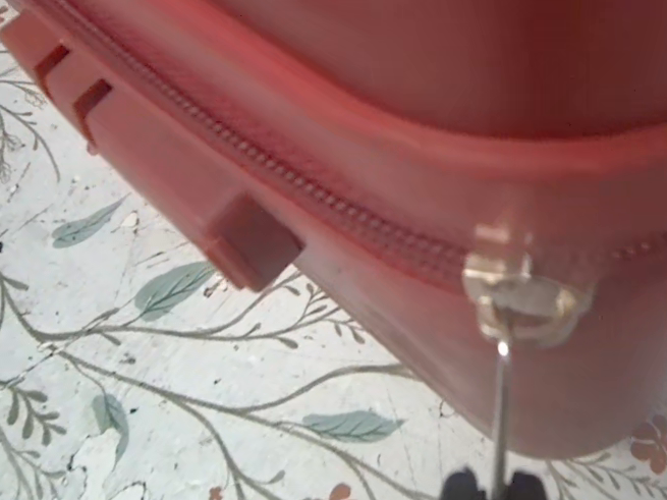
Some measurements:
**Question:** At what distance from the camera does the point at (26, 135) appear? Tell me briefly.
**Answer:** 29.8 cm.

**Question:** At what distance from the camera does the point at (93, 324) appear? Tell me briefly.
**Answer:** 24.8 cm.

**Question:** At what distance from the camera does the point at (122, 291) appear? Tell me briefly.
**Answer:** 25.2 cm.

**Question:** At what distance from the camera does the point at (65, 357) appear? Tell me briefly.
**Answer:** 24.6 cm.

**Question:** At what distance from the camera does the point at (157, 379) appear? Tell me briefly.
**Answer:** 23.3 cm.

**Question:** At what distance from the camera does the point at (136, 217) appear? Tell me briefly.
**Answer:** 26.5 cm.

